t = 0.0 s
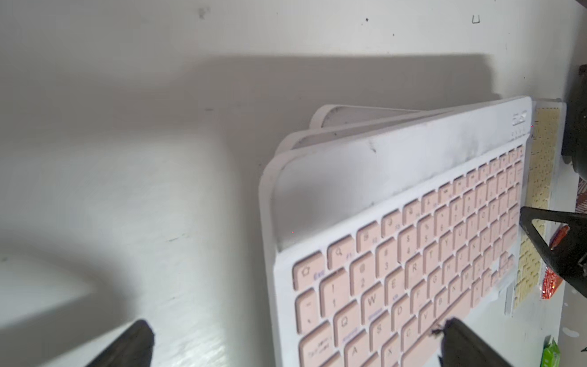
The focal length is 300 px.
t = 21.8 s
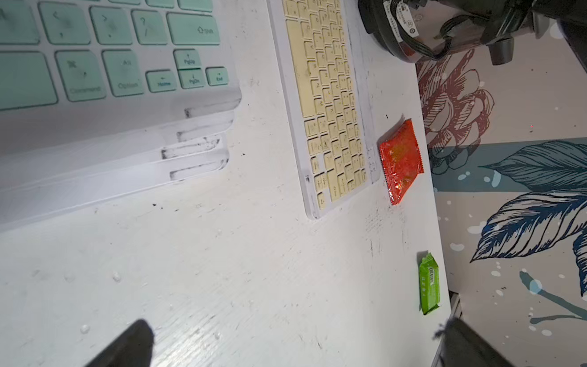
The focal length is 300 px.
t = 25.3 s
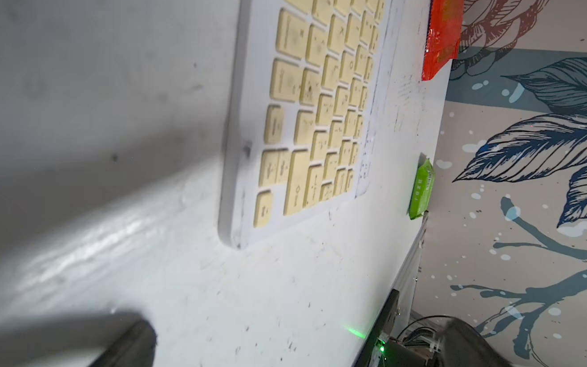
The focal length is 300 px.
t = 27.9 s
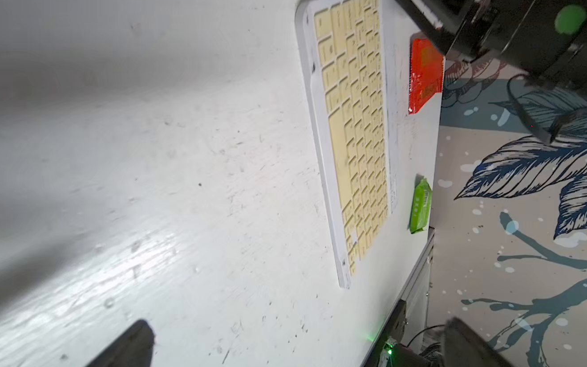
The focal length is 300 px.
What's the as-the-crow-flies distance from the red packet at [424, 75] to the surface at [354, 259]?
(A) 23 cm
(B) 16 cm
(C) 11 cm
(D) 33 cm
A

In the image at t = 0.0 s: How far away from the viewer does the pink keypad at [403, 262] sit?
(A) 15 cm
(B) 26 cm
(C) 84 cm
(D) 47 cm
A

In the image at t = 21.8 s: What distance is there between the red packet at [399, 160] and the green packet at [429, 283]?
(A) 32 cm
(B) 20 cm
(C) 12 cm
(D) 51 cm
B

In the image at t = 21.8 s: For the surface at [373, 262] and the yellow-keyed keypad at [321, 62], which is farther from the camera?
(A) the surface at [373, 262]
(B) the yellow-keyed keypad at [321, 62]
A

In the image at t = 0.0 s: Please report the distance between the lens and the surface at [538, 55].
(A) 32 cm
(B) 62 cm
A

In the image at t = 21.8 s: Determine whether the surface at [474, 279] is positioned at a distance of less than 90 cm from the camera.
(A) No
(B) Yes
B

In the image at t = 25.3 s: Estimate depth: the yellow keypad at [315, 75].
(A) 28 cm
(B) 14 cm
B

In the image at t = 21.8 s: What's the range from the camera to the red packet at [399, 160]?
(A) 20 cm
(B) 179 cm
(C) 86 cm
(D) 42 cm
D

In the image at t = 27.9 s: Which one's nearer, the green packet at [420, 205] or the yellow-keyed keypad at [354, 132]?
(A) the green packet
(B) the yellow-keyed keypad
B

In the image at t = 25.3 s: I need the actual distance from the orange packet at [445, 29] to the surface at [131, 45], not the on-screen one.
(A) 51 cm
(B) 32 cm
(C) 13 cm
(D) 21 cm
B

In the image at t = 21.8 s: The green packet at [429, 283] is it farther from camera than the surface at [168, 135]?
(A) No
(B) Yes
B

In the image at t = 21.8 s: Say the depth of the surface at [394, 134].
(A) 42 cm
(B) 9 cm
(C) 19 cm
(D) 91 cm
A

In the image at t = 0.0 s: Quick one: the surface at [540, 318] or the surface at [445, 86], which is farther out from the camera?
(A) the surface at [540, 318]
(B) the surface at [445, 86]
A

